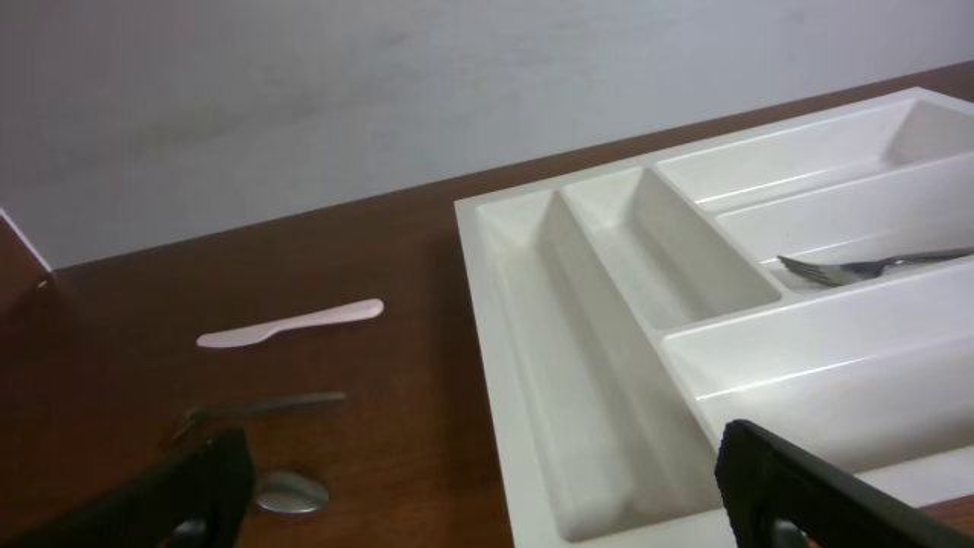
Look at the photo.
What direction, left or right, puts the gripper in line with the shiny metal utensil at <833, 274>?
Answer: Right.
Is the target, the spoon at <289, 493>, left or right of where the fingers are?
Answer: Left.
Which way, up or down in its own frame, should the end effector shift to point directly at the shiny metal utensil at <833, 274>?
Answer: Down.
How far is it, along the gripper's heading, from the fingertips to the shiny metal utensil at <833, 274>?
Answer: 235 mm.
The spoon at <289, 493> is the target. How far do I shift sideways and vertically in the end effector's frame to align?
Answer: 113 mm left, 163 mm down.
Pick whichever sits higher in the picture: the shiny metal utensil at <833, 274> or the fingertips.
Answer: The shiny metal utensil at <833, 274>.
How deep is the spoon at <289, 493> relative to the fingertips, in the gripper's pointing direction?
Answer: 125 mm.
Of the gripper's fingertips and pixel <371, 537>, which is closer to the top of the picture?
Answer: The gripper's fingertips.
